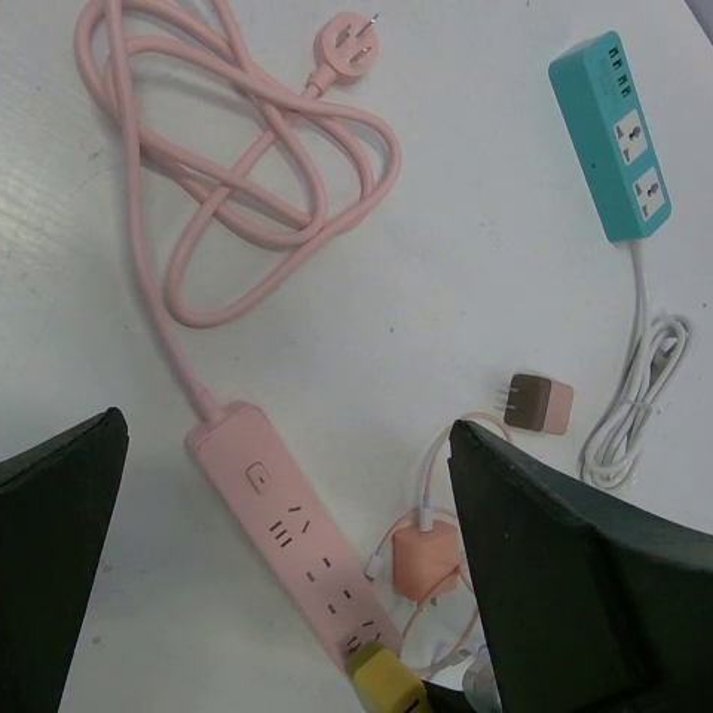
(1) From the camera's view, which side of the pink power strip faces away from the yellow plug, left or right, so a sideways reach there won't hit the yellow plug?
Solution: left
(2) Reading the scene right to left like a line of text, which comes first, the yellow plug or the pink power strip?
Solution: the yellow plug
